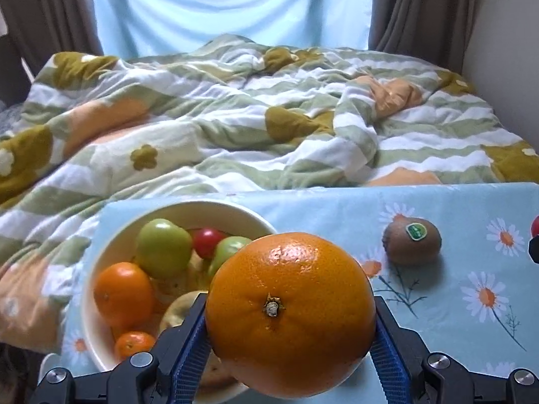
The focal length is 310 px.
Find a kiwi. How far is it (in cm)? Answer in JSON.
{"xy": [411, 242], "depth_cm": 27.6}
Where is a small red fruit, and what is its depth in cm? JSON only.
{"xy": [206, 239], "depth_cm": 27.8}
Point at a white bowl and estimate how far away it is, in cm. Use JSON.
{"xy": [233, 219], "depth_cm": 30.0}
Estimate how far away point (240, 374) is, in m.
0.088
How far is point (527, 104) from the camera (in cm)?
80.8
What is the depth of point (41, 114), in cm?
68.8
